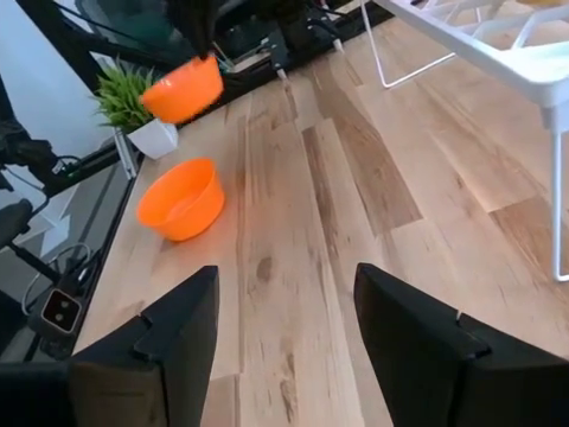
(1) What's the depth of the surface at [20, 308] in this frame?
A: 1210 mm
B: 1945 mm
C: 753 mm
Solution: B
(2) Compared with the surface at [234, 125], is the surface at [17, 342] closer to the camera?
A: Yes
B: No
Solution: B
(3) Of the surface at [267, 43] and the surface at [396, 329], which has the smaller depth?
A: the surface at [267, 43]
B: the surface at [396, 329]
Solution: B
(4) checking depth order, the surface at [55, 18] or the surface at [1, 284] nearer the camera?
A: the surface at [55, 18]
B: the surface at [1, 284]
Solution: A
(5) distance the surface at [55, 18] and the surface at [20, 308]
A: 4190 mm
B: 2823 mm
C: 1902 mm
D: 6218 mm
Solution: C
